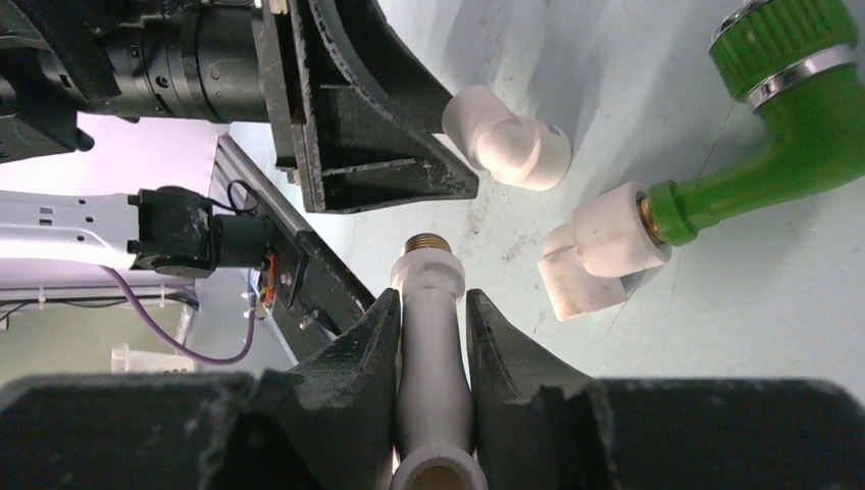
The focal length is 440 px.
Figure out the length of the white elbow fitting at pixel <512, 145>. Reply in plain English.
Around 0.073 meters, longest side.

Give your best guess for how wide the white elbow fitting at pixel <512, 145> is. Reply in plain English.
About 0.030 meters.

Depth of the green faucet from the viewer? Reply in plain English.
That's 0.141 meters.

